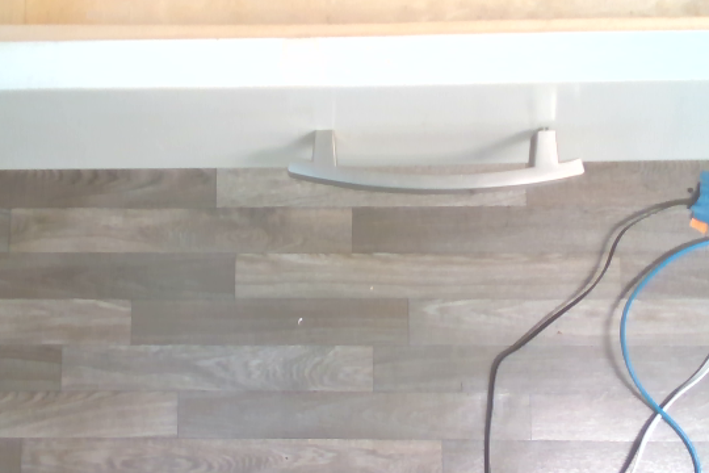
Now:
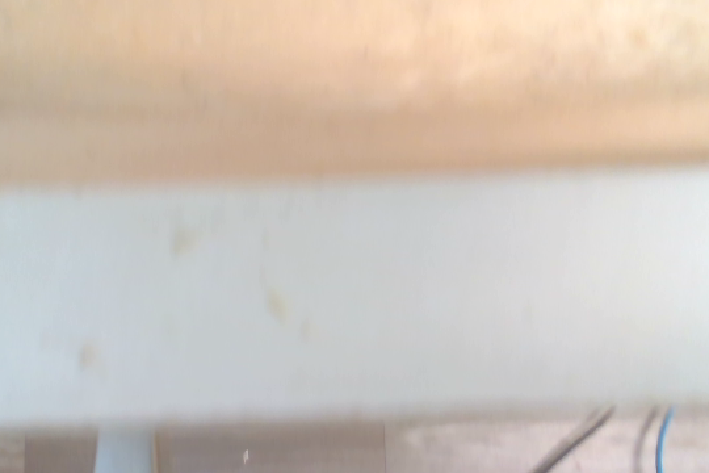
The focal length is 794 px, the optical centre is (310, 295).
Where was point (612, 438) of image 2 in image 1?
[588, 312]
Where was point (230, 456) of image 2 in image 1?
[288, 320]
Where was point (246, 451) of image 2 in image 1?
[300, 316]
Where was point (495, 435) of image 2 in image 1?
[495, 308]
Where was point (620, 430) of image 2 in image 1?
[594, 306]
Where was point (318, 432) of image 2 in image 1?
[356, 304]
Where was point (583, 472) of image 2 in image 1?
[563, 337]
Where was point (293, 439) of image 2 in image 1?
[337, 308]
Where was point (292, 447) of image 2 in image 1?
[336, 314]
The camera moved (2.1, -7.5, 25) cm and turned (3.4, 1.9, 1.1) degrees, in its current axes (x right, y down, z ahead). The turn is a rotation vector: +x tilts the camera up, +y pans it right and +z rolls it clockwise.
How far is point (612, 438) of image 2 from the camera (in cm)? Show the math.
In image 1: (588, 312)
Lens distortion: small
With the camera's turn undone = (588, 312) rotated by (-3.4, -1.9, -1.1) degrees = (560, 354)
Disparity in y = 354 - 438 = -84 px
Pixels from centre = 354 - 295 = 59 px
Depth = (focal length * move down - pixels from centre * move ahead) / disparity = (794 * (-7.5) - 59 * 25) / (-84) = (-5955 - 1475) / (-84) = -7430 / (-84) = 88.5 cm
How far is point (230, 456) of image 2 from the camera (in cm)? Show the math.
In image 1: (288, 320)
Lens distortion: small
With the camera's turn undone = (288, 320) rotated by (-3.4, -1.9, -1.1) degrees = (262, 368)
Disparity in y = 368 - 456 = -88 px
Pixels from centre = 368 - 295 = 73 px
Depth = (focal length * move down - pixels from centre * move ahead) / disparity = (794 * (-7.5) - 73 * 25) / (-88) = (-5955 - 1825) / (-88) = -7780 / (-88) = 88.4 cm
